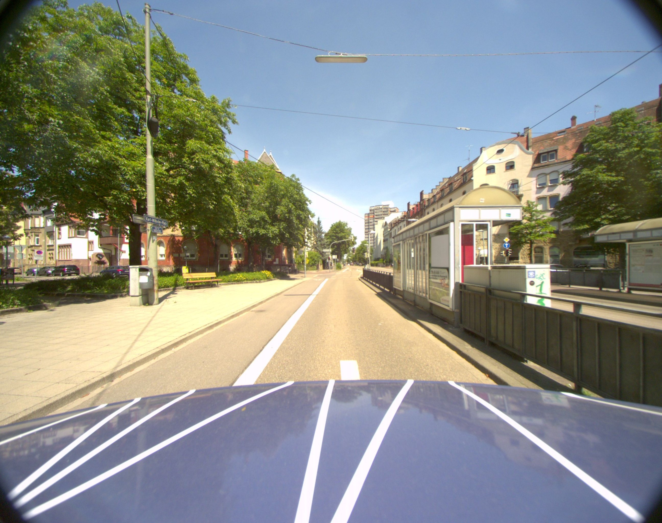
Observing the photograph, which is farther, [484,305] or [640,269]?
[640,269]

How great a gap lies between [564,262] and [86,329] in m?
45.7

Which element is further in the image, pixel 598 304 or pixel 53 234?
pixel 53 234

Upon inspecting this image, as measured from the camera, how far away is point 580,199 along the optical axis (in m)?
19.3

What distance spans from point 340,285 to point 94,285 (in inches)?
524

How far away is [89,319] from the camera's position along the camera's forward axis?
635 centimetres

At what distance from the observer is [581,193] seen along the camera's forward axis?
1926 cm

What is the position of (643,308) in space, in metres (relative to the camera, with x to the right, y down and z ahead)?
(10.39, 1.47, 7.76)

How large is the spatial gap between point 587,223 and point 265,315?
84.6 ft

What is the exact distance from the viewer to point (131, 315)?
22.9ft

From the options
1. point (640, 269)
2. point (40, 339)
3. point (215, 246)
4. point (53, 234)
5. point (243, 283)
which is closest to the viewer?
point (40, 339)

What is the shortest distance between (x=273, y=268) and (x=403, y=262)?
105 ft

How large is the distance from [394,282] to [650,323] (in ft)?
22.4

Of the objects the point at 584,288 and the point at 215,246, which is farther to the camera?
the point at 215,246

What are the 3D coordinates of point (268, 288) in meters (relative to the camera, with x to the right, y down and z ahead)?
(-3.98, 1.55, 14.54)

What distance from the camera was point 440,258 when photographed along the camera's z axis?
5257 mm

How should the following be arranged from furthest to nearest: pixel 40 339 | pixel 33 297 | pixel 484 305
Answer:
pixel 33 297, pixel 40 339, pixel 484 305

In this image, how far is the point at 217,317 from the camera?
705cm

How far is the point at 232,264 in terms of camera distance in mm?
34926

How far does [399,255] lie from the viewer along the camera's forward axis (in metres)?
8.77

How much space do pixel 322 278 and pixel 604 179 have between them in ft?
81.5

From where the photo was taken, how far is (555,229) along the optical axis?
3237cm

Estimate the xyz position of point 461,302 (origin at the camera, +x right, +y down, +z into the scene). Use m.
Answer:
(2.53, 0.76, 4.57)
